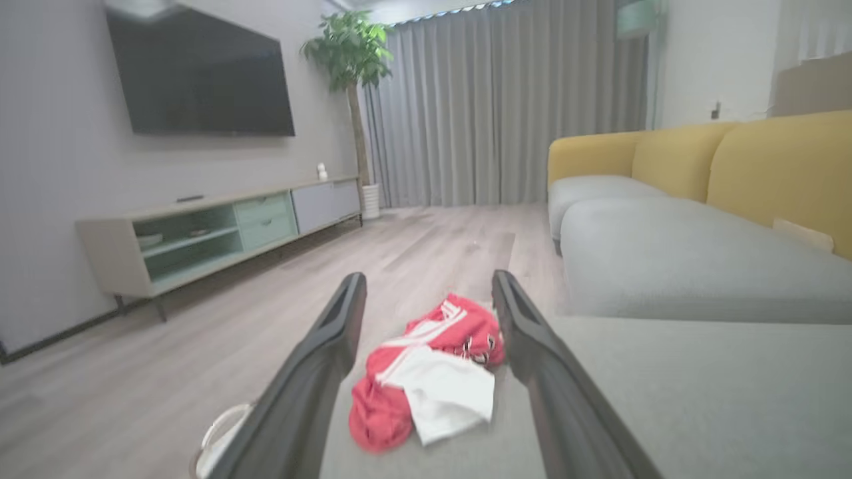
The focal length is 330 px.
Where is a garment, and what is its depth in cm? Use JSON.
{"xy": [429, 375], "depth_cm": 34.7}
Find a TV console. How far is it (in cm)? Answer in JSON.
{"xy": [219, 229], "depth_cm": 182.9}
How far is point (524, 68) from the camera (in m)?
3.443
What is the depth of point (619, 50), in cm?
315.1
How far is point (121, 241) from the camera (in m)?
1.387
